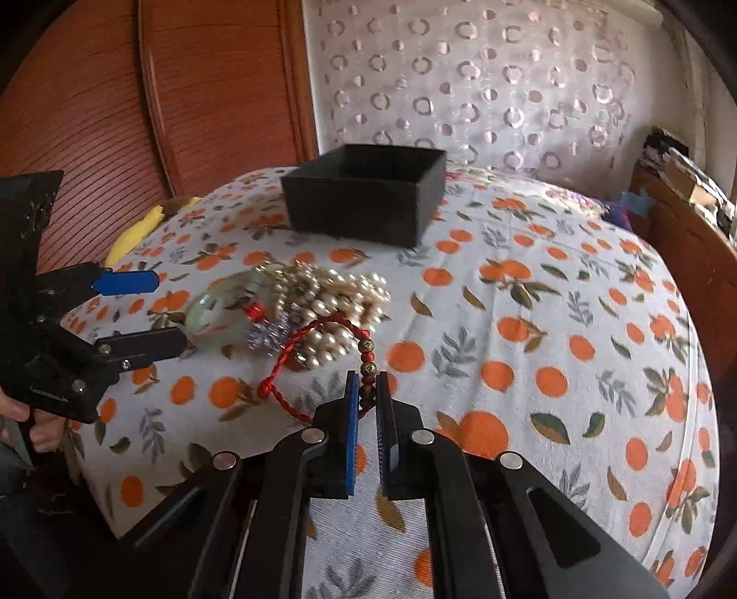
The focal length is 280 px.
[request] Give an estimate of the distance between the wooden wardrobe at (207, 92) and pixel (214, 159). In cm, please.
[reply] 27.3
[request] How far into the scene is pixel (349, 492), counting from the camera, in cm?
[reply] 6.4
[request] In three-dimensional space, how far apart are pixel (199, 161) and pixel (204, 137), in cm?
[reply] 9.2
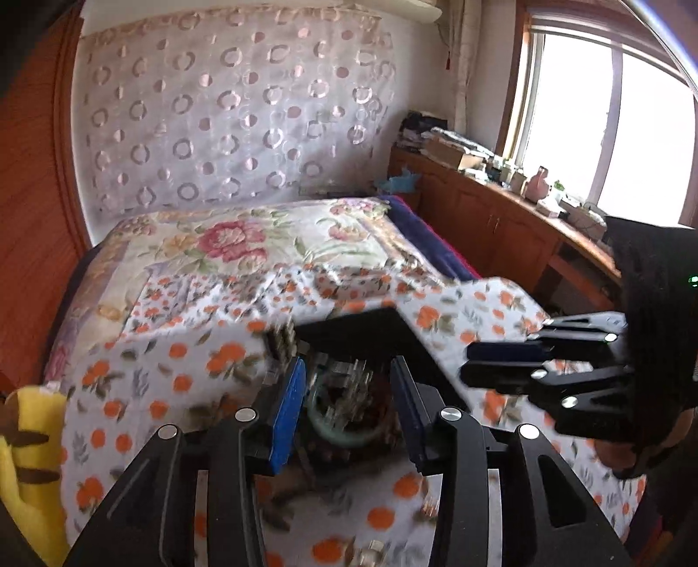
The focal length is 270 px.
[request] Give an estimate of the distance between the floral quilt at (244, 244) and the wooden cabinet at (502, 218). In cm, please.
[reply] 129.1
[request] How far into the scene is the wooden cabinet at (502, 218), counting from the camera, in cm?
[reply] 125.7
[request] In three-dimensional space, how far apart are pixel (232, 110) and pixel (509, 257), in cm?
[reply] 194.1
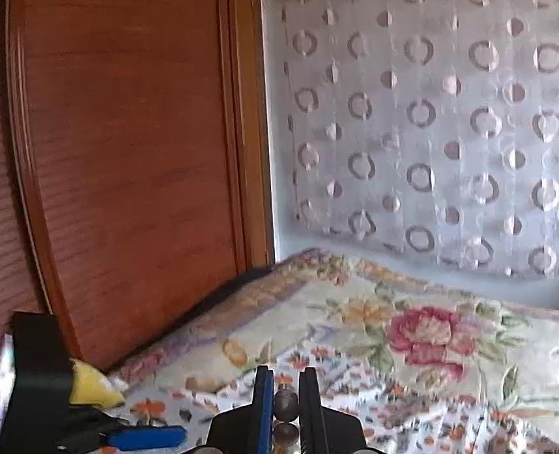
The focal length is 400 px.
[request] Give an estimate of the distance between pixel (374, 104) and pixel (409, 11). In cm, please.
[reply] 53.7
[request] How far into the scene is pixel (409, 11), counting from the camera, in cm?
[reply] 171.8
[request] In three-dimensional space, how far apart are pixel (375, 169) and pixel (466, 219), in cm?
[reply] 53.9
